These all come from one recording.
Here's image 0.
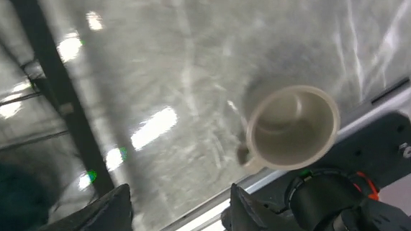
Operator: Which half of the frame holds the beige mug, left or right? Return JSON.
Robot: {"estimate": "right"}
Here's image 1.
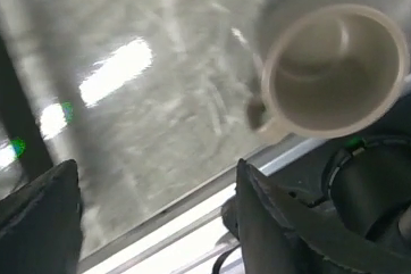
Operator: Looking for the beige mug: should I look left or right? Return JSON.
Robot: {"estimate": "right"}
